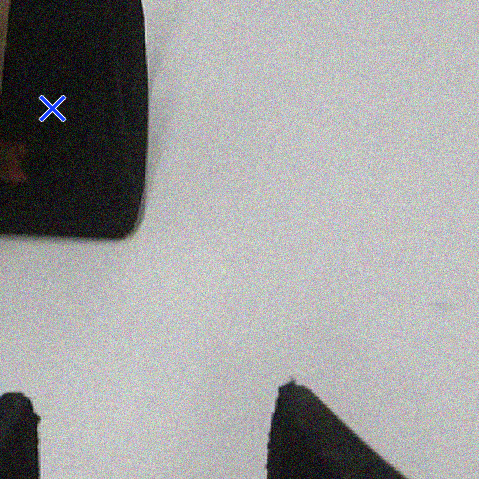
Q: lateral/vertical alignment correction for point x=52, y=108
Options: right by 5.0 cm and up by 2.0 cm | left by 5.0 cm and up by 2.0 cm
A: left by 5.0 cm and up by 2.0 cm
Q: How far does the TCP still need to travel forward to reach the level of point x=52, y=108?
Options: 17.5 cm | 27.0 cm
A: 27.0 cm
